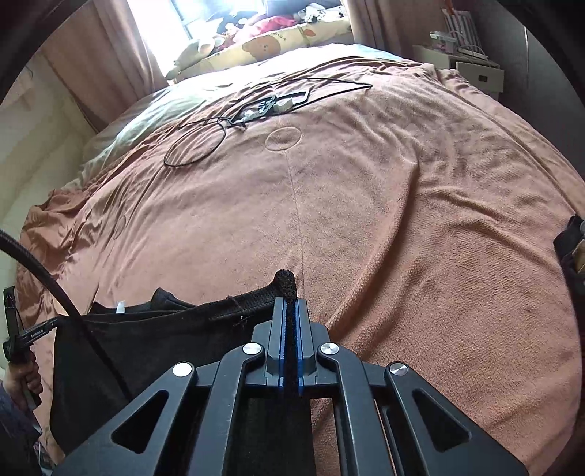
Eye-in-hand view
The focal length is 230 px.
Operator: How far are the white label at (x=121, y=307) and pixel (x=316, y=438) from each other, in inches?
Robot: about 11.6 inches
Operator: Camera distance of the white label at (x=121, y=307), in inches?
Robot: about 10.0 inches
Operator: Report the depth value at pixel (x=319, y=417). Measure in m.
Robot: about 0.123 meters
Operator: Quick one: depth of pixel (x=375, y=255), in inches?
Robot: about 7.7 inches
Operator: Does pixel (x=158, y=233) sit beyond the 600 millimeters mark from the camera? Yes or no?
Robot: no
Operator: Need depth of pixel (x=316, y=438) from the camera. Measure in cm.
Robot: about 11.4 centimeters
